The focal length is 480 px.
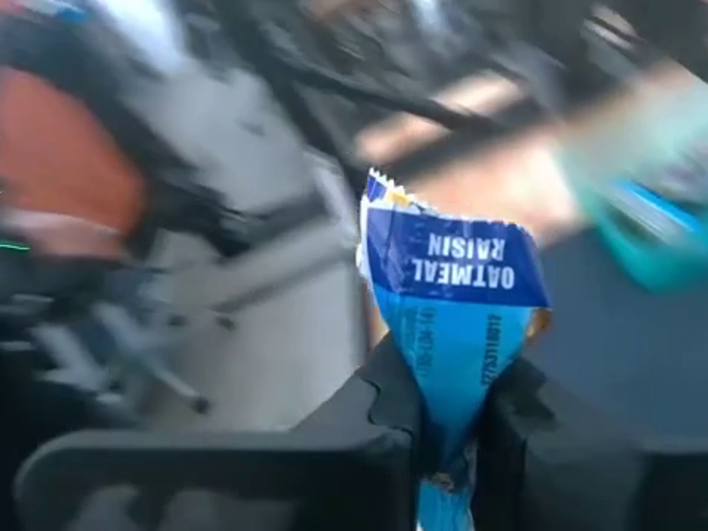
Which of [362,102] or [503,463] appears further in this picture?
[362,102]

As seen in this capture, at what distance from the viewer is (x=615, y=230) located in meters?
0.48

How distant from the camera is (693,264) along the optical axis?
1.295 feet

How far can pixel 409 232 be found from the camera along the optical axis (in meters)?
0.07

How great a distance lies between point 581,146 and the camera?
0.52 meters

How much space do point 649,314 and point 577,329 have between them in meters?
0.06

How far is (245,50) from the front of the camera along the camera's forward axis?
23.21 inches

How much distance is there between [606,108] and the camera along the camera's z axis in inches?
23.69

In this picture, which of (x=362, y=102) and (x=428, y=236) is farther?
(x=362, y=102)

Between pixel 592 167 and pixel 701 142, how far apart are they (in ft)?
0.36

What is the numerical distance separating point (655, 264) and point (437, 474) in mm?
402

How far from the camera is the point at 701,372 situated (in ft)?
1.16

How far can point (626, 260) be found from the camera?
1.320 feet

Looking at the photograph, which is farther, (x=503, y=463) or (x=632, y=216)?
(x=632, y=216)

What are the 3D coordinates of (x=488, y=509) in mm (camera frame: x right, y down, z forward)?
(22, 40, 77)

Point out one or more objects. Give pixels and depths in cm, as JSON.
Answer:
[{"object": "blue-white granola bar", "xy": [457, 301], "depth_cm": 7.2}]

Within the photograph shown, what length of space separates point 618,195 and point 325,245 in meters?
0.44

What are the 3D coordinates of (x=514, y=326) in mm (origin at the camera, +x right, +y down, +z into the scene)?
(25, 9, 72)
